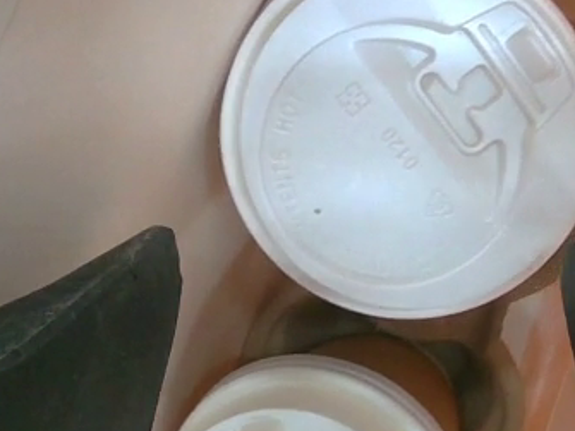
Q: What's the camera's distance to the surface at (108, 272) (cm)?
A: 12.3 centimeters
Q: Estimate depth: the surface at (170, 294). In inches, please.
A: 5.9 inches
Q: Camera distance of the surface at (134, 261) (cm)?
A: 13.0 centimeters
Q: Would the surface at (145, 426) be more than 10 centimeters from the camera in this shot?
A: yes
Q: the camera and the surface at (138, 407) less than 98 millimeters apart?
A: no
